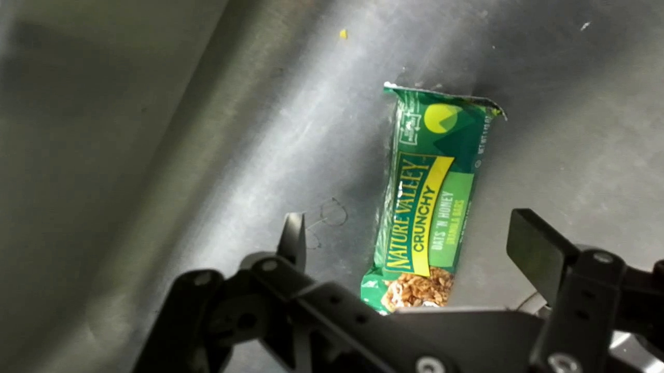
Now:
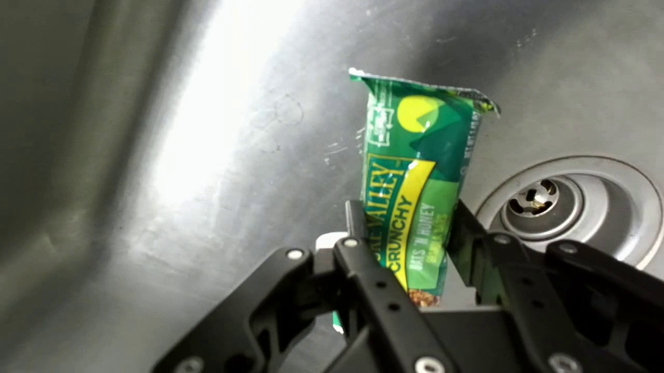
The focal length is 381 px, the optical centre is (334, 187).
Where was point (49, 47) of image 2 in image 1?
[123, 168]
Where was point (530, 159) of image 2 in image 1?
hidden
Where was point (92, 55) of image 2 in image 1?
[155, 164]
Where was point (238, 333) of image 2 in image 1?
on the gripper
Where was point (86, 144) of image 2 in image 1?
[136, 237]
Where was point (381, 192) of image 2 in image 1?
moved
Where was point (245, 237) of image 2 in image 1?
hidden
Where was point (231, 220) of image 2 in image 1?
hidden
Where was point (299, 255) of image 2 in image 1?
on the gripper
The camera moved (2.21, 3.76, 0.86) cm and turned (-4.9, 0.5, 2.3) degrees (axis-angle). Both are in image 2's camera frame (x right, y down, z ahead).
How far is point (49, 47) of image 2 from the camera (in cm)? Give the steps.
Same point in image 1: (123, 168)
Lens distortion: small
Without the rotation = (123, 168) rotated by (4.9, -0.5, -2.3) degrees = (116, 144)
Disparity in y = 144 - 47 = 97 px
Pixels from centre = 144 - 187 = -43 px
Depth = (focal length * move down - pixels from centre * move ahead) / disparity = (381 * 3.76 - (-43) * 0.86) / 97 = (1432.56 - (-36.98)) / 97 = 1469.54 / 97 = 15.1 cm
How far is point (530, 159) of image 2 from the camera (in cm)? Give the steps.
Same point in image 1: hidden, so can't triangulate
Depth by eye ~ 20.6 cm
